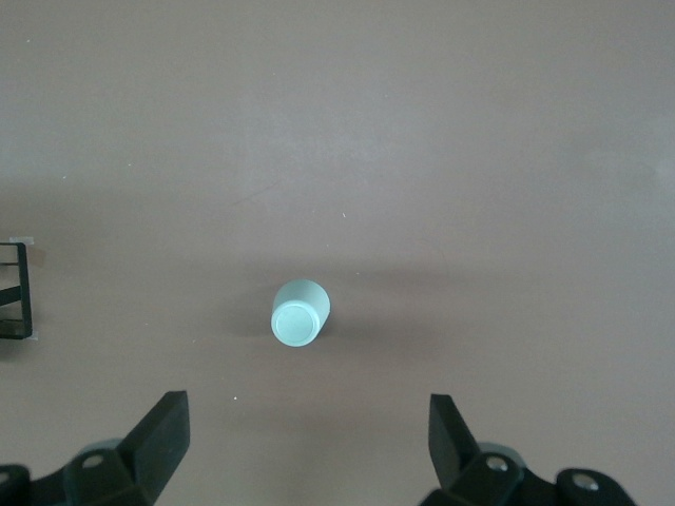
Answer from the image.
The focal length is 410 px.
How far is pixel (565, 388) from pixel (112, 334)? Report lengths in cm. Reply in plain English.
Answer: Roughly 63.9 cm in a straight line.
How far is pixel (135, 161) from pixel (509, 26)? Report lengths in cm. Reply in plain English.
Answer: Roughly 50.7 cm in a straight line.
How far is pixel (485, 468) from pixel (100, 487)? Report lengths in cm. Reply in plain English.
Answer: Roughly 9.5 cm in a straight line.
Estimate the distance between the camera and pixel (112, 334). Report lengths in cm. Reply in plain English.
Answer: That's 56.1 cm.
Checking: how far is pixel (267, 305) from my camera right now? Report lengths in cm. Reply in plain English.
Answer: It's about 55.6 cm away.
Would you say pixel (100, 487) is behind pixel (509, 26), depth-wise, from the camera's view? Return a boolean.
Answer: False
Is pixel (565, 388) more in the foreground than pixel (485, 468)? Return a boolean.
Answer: False
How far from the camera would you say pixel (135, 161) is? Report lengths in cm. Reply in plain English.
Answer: 52.9 cm from the camera.
